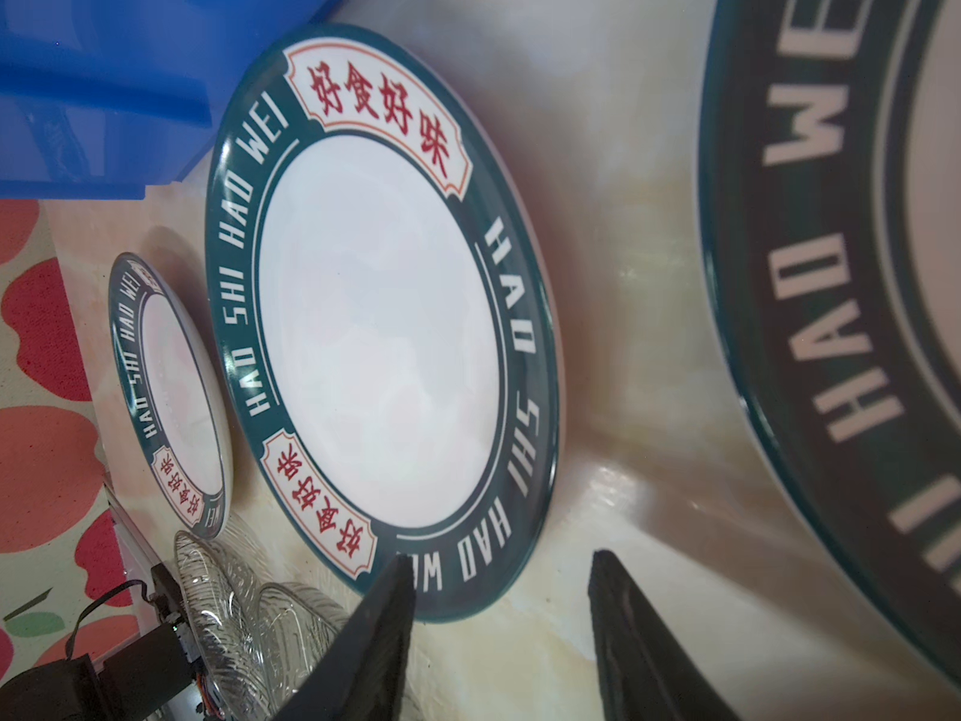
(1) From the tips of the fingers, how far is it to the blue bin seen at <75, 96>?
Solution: From the fingertips, the distance to the blue bin comes to 7.3 inches.
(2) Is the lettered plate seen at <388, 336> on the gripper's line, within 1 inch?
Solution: nope
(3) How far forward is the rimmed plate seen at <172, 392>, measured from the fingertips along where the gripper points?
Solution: Only counting the approach direction, the rimmed plate seen at <172, 392> is forward of the fingertip plane by 7.3 inches.
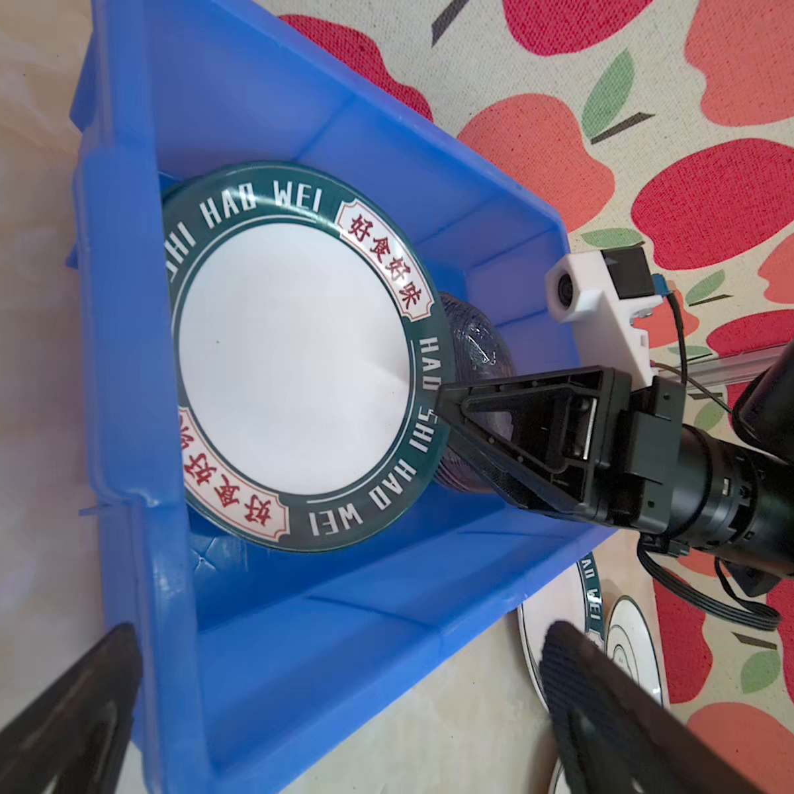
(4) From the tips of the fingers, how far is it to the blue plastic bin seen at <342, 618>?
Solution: From the fingertips, the distance to the blue plastic bin comes to 4.8 inches.
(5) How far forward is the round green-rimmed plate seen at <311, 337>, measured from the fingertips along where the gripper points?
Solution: Only counting the approach direction, the round green-rimmed plate seen at <311, 337> is forward of the fingertip plane by 6.3 inches.
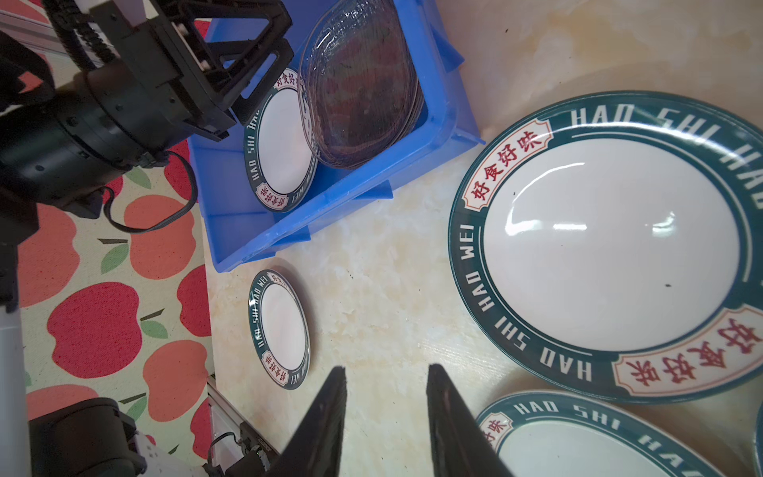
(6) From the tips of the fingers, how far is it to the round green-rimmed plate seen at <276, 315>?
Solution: From the fingertips, the distance to the round green-rimmed plate seen at <276, 315> comes to 16.0 inches.
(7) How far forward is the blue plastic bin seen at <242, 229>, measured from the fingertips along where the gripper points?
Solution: Only counting the approach direction, the blue plastic bin is forward of the fingertip plane by 11.1 inches.
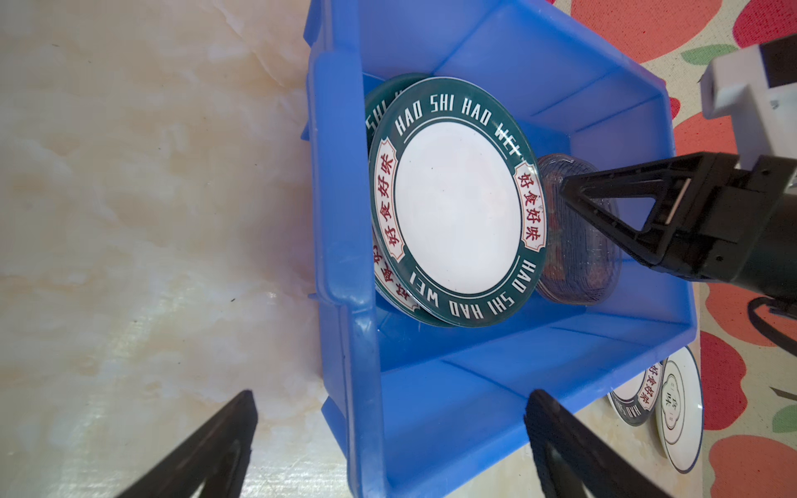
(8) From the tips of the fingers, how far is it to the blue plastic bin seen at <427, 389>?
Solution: From the fingertips, the distance to the blue plastic bin comes to 3.7 inches.
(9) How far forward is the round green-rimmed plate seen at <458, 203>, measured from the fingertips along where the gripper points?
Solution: Only counting the approach direction, the round green-rimmed plate seen at <458, 203> is forward of the fingertip plane by 5.9 inches.
